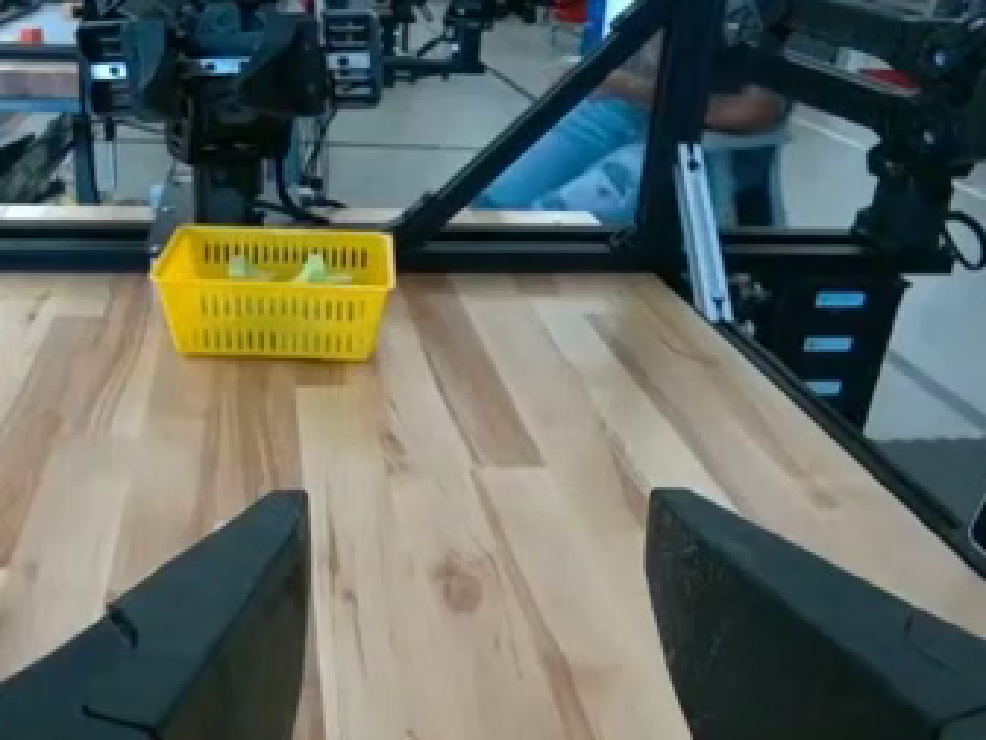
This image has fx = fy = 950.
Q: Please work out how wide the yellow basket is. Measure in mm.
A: 141
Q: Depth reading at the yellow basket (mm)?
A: 605
